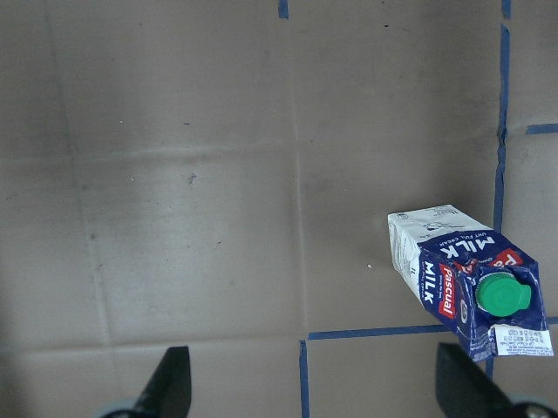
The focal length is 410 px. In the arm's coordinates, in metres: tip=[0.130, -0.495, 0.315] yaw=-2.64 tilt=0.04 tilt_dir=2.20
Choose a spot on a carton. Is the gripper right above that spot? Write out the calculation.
Carton: at (461, 278)
Spot straight below the gripper: (291, 220)
Offset right in the picture ~ 0.123 m
Offset up in the picture ~ -0.016 m
Picture right, in the arm's axes = (cos(yaw), sin(yaw)) = (cos(-2.64), sin(-2.64)) = (-0.877, -0.481)
Picture up, in the arm's axes = (-sin(yaw), cos(yaw)) = (0.481, -0.877)
Move = offset right * picture right + offset up * picture up = 0.123 * (-0.877, -0.481) + (-0.016) * (0.481, -0.877) = (-0.116, -0.045) m
Goal = tip + move = (0.130, -0.495) + (-0.116, -0.045) = (0.014, -0.540) m
Distance to move = sqrt((-0.116)**2 + (-0.045)**2) = 0.124 m
Lined up (within 0.02 m)? 0.124 >= 0.02, so no
